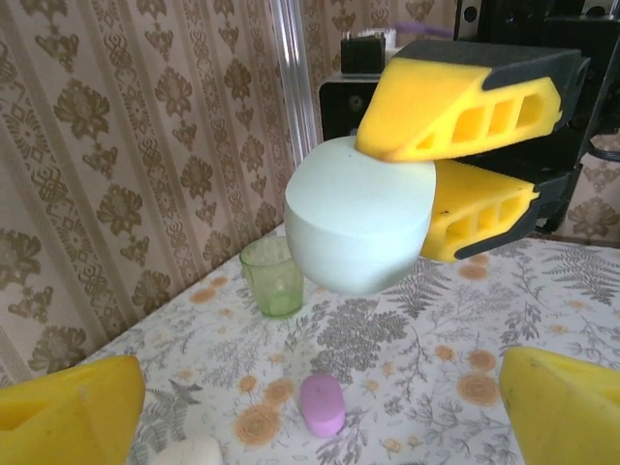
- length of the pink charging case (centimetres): 5.7
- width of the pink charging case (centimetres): 4.0
